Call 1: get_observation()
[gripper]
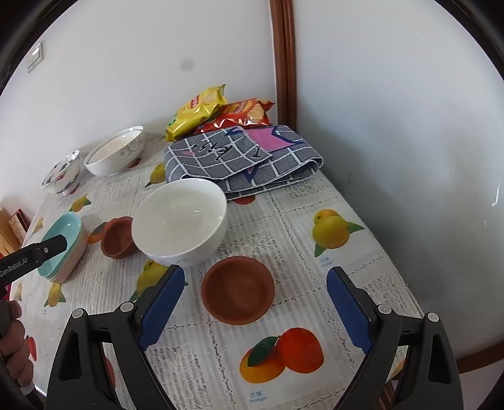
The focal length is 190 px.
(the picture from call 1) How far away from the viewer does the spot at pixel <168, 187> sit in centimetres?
~24.8 centimeters.
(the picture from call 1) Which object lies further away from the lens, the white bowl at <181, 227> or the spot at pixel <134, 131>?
The spot at pixel <134, 131>.
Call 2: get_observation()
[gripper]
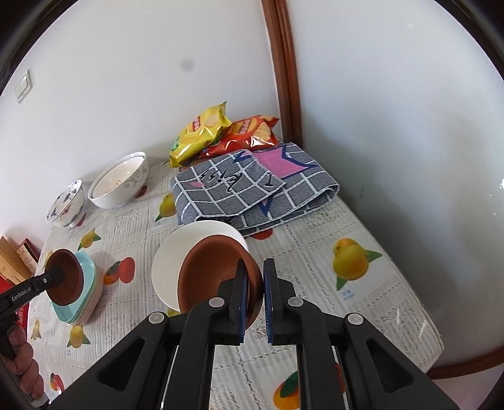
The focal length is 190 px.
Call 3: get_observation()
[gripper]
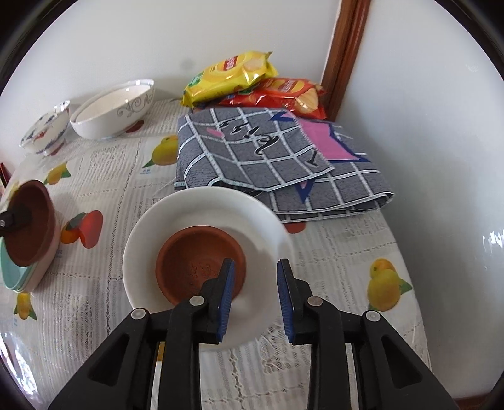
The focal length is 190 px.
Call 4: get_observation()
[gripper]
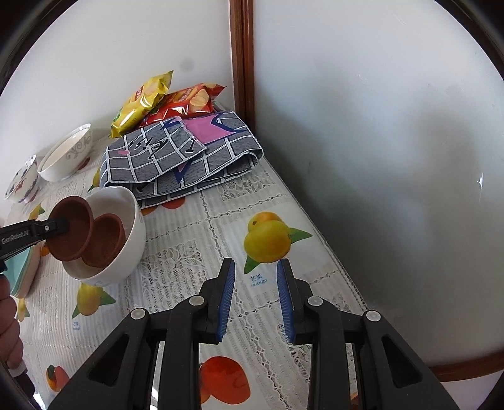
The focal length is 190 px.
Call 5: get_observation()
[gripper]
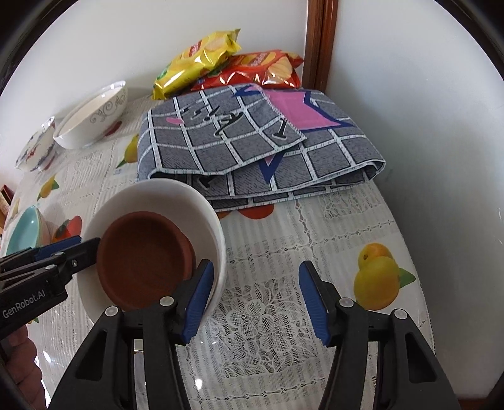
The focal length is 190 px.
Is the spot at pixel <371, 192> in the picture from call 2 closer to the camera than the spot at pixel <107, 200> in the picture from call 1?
No.
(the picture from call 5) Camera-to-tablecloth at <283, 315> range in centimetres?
~14.0 centimeters.
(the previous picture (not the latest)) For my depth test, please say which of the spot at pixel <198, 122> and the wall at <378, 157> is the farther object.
The spot at pixel <198, 122>.
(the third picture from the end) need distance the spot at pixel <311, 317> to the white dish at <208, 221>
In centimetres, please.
~11.5 centimeters.
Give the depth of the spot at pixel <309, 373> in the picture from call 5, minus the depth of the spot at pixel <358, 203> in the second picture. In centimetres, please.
-33.2 centimeters.
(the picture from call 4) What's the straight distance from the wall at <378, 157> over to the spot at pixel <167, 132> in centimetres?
~34.0 centimeters.
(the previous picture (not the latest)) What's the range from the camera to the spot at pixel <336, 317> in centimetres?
~6.6 centimeters.
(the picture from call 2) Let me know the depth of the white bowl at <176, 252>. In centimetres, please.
~23.9 centimeters.
